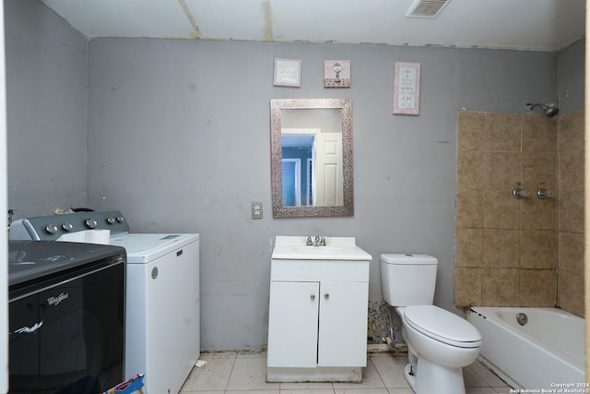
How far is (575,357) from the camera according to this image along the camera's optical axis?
5.13 ft

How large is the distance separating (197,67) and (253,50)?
412 mm

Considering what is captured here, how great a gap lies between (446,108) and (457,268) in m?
1.16

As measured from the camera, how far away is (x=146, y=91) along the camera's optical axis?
176 cm

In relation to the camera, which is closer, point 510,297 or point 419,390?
point 419,390

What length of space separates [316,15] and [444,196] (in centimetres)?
148

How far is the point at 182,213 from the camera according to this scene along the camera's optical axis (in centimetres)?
177

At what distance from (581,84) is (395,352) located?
7.20ft

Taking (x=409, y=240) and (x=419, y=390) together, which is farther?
(x=409, y=240)

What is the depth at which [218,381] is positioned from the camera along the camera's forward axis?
1498mm

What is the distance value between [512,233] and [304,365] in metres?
1.70

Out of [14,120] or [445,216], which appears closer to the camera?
[14,120]

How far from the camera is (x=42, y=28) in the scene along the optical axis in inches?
55.7

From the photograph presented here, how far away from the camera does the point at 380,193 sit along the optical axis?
1816mm

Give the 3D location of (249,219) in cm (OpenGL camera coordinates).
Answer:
(-32, -16, -179)

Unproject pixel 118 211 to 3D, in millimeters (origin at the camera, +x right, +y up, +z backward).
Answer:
(-1127, -94, -1615)

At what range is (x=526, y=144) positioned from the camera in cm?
182

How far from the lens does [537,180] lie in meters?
1.82

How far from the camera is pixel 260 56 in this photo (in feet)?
5.83

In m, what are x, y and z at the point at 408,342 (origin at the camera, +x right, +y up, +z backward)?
(0.69, -0.88, -1.53)

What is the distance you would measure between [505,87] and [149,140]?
8.44 ft
